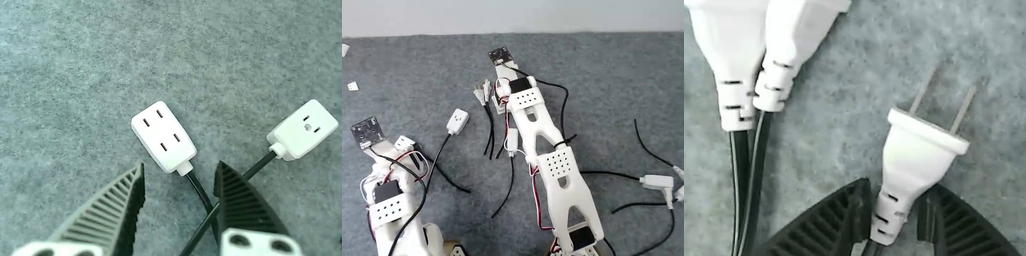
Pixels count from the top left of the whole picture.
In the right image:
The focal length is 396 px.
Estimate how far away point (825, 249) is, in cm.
9.6
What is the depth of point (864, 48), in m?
0.125
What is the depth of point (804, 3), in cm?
10.8
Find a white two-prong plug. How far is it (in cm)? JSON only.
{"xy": [922, 150], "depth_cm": 11.4}
